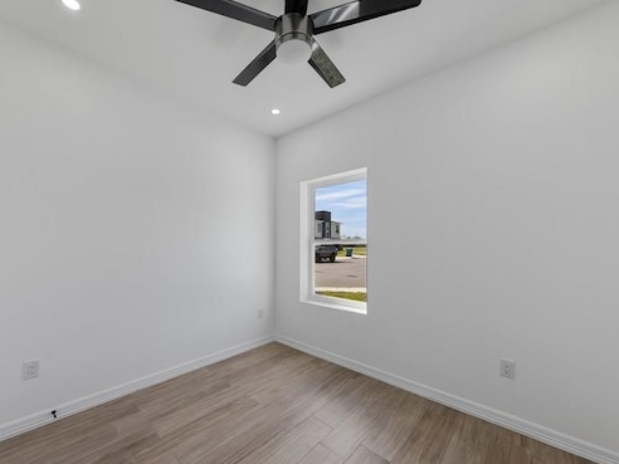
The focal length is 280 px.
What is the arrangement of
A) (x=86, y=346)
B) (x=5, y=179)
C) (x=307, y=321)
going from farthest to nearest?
(x=307, y=321)
(x=86, y=346)
(x=5, y=179)

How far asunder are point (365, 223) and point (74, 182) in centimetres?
260

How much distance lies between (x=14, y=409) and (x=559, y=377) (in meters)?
3.62

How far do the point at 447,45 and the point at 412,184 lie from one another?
1021 mm

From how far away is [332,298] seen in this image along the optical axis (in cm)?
331

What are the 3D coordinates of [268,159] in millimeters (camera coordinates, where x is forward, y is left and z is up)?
(3681, 578, 943)

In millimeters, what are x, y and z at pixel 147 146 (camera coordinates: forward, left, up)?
(2436, 1492, 769)

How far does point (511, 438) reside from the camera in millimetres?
1977

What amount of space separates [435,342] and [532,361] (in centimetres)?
61

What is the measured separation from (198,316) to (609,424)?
10.2 ft

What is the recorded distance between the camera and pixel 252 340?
11.0 feet

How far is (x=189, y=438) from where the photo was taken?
5.74ft

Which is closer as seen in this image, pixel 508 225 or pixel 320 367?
pixel 508 225

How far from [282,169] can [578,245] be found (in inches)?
112

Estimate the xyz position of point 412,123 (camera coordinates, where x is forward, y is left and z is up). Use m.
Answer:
(2.63, -0.87, 0.95)

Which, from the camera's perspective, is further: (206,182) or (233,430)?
(206,182)

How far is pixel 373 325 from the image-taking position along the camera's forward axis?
2.78 meters

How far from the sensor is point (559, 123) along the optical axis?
2.03 metres

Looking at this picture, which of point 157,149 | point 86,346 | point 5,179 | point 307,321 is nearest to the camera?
point 5,179

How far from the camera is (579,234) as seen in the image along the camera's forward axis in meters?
1.95

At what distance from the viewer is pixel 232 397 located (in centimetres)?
225

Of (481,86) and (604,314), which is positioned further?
(481,86)

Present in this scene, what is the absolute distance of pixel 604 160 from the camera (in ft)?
6.23
